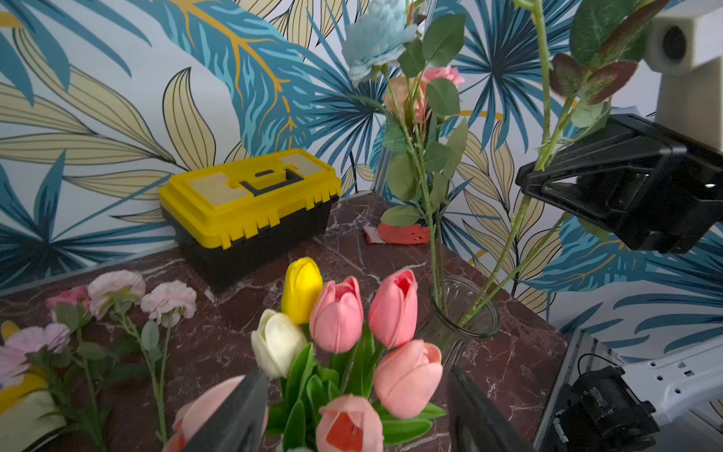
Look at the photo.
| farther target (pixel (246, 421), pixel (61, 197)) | Pixel (61, 197) |
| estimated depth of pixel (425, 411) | 20.5 cm |
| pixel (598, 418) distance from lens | 40.0 cm |
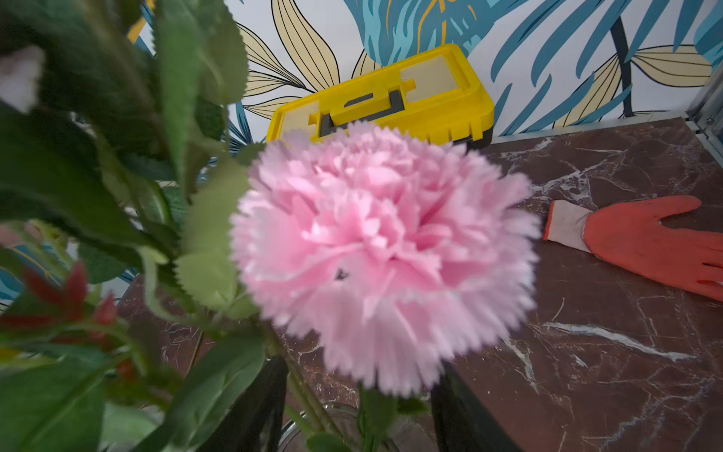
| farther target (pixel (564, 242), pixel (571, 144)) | Pixel (571, 144) |
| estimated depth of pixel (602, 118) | 47.2 cm |
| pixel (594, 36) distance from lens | 38.8 cm |
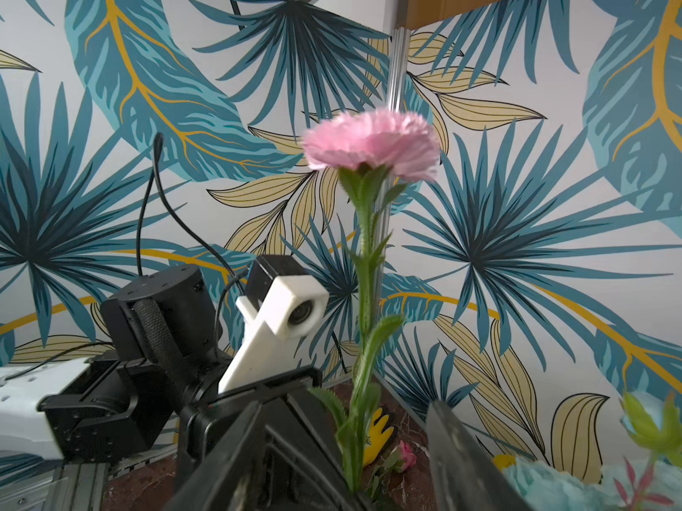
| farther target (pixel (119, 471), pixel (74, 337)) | Pixel (119, 471) |
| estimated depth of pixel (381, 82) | 74.1 cm |
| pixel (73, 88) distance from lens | 46.4 cm |
